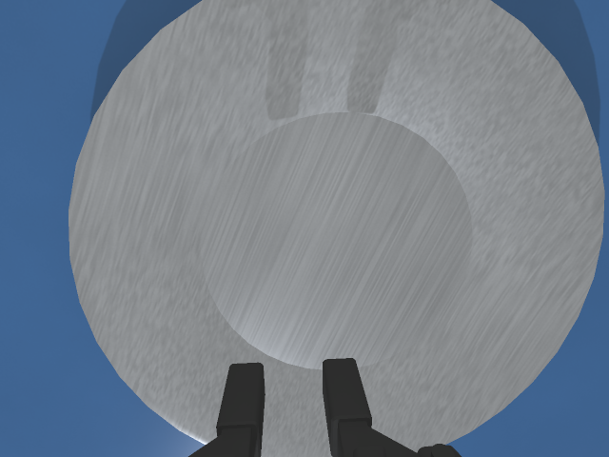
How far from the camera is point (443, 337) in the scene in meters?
0.160

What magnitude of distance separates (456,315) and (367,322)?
39 mm

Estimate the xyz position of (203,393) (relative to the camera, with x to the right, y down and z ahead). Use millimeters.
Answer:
(-44, 71, 153)

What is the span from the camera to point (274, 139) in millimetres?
135

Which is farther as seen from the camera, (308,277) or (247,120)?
(308,277)

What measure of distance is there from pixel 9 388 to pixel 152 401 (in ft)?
0.246

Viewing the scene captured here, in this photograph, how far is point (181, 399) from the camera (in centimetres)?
15.0

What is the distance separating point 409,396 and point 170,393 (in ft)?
0.345

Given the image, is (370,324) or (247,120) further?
(370,324)

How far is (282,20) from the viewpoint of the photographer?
11.3 centimetres

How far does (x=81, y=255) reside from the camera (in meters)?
0.128

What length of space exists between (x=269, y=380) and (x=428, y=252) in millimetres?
90

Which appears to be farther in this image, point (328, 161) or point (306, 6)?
point (328, 161)

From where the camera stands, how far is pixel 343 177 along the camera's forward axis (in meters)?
0.140

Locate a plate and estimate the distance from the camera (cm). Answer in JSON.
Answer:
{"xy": [337, 213], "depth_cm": 14.4}

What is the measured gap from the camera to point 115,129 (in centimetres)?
11.8

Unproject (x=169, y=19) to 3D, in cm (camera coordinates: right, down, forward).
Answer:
(-4.7, -7.4, 12.5)

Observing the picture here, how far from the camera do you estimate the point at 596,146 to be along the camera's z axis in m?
0.126
